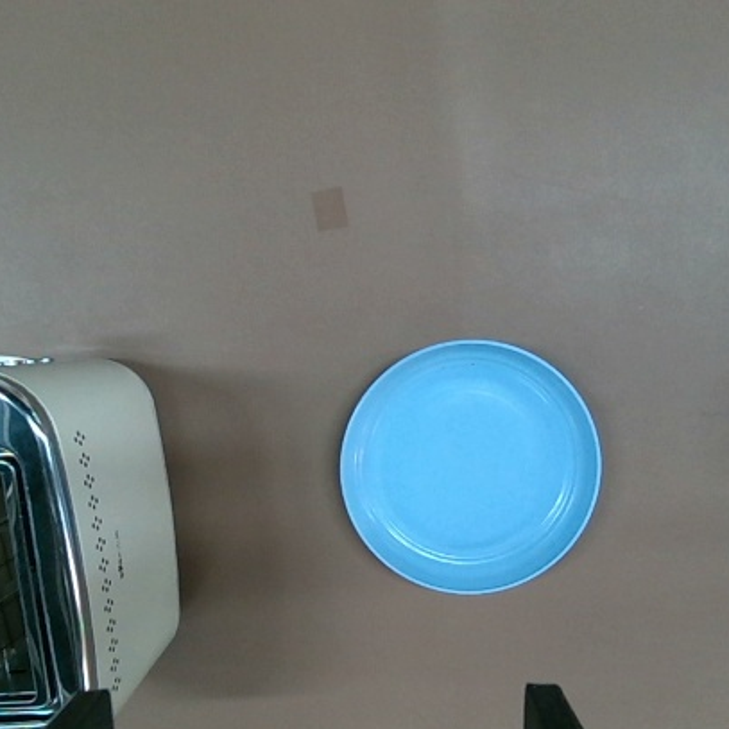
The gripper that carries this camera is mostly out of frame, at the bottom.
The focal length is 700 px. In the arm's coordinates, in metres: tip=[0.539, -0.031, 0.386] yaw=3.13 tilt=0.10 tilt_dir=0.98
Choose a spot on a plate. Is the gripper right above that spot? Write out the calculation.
Plate: pixel (471, 446)
Spot straight below the gripper: (381, 432)
Gap right in the picture ~ 0.070 m
Gap up in the picture ~ -0.012 m
Picture right, in the arm's axes = (cos(yaw), sin(yaw)) = (cos(3.13), sin(3.13)) = (-1.000, 0.012)
Picture up, in the arm's axes = (-sin(yaw), cos(yaw)) = (-0.012, -1.000)
Move = gap right * picture right + gap up * picture up = 0.070 * (-1.000, 0.012) + (-0.012) * (-0.012, -1.000) = (-0.070, 0.013) m
New position = tip + move = (0.539, -0.031) + (-0.070, 0.013) = (0.469, -0.018) m
Distance to move = sqrt((-0.070)**2 + 0.013**2) = 0.071 m
Lined up (within 0.02 m)? 0.071 >= 0.02, so no
